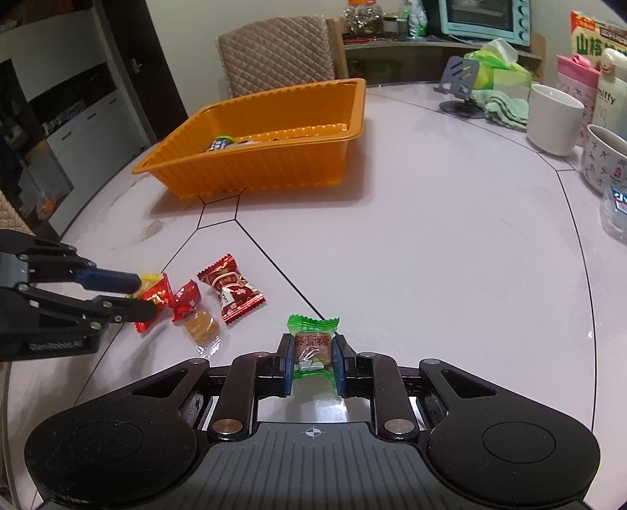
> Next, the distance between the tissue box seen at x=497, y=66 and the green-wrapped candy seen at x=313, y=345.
0.570 m.
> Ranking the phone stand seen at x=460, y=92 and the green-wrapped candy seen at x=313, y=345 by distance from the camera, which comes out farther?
The phone stand.
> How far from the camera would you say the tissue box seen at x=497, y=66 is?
0.354 m.
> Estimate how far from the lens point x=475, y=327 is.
0.172 m.
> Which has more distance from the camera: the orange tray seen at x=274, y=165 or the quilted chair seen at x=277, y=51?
The quilted chair.
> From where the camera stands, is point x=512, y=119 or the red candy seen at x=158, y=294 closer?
The red candy seen at x=158, y=294.
